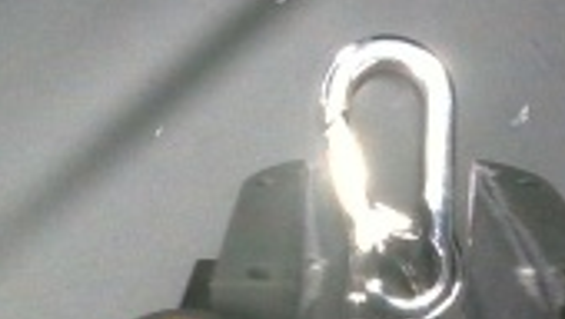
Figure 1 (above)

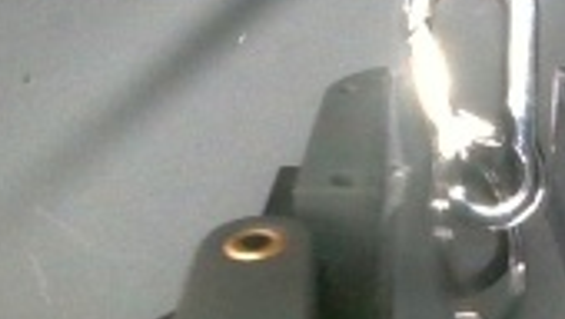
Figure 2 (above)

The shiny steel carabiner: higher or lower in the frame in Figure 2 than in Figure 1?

higher

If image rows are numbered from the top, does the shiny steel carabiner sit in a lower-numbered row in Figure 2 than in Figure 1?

yes

